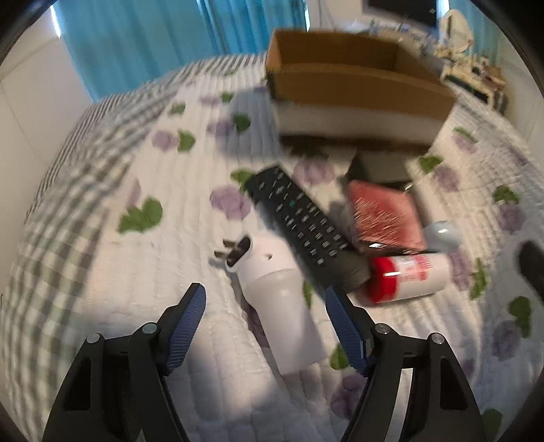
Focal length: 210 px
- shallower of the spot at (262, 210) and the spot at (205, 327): The spot at (205, 327)
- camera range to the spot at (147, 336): 6.5 centimetres
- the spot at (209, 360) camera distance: 9.6 centimetres
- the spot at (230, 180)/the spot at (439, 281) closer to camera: The spot at (439, 281)
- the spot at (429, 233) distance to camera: 14.1 centimetres
